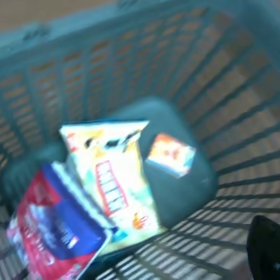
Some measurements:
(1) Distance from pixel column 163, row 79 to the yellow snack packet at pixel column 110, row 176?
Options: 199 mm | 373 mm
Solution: 199 mm
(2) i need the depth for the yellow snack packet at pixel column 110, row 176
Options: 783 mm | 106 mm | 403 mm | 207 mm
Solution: 403 mm
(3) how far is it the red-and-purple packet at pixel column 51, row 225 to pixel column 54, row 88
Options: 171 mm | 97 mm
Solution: 171 mm
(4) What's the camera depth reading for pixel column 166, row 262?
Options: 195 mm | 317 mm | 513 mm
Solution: 317 mm
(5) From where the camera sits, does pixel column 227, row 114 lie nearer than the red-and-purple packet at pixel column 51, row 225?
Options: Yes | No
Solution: No
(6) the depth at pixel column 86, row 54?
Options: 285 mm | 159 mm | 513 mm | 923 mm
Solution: 285 mm
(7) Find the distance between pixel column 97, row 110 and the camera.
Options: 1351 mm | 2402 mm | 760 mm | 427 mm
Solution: 427 mm
